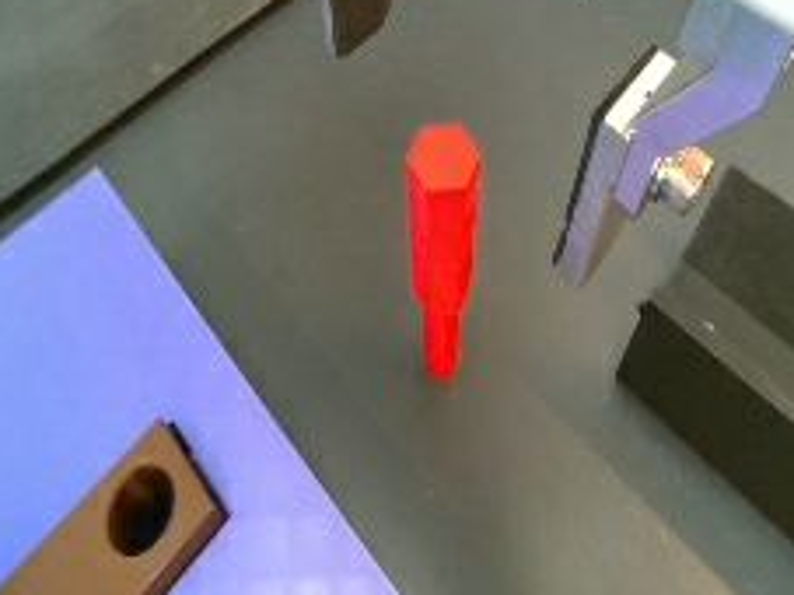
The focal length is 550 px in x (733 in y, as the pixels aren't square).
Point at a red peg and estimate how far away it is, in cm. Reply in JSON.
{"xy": [445, 162], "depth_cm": 16.5}
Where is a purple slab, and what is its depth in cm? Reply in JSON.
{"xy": [89, 337], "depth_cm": 19.2}
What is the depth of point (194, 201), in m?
0.290
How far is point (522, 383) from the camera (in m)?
0.239
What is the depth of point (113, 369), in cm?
18.6
